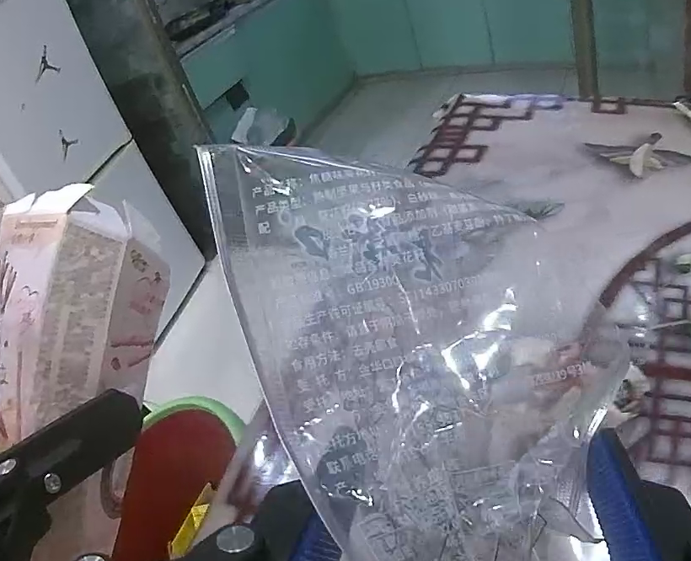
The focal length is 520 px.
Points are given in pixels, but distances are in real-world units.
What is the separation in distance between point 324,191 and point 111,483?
0.407 feet

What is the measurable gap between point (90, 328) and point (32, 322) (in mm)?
19

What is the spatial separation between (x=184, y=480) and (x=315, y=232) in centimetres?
61.3

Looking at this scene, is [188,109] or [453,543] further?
[188,109]

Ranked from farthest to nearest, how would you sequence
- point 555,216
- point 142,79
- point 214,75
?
point 214,75, point 142,79, point 555,216

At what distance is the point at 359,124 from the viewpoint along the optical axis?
246.9 cm

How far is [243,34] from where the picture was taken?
2031mm

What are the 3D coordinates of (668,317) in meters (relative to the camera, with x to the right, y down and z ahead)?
(0.239, 0.026, 0.332)

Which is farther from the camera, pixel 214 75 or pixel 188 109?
pixel 214 75

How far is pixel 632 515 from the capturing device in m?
0.073

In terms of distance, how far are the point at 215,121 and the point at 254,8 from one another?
22.76 inches

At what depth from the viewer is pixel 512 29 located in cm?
226.5

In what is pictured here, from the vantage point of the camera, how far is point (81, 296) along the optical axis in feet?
0.451

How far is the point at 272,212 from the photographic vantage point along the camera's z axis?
0.343 feet

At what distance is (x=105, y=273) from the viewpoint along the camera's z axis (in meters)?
0.143

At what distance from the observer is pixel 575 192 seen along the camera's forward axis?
0.470 m

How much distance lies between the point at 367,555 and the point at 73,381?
0.329 feet

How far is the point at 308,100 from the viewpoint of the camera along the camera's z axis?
8.251ft

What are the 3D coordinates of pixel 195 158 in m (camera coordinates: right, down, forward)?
(-0.567, -0.441, 1.819)

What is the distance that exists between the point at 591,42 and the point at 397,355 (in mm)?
1121

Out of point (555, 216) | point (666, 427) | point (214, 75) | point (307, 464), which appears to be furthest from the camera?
point (214, 75)

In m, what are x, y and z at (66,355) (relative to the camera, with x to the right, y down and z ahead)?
(-0.082, 0.019, 0.133)

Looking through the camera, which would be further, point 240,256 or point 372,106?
point 372,106
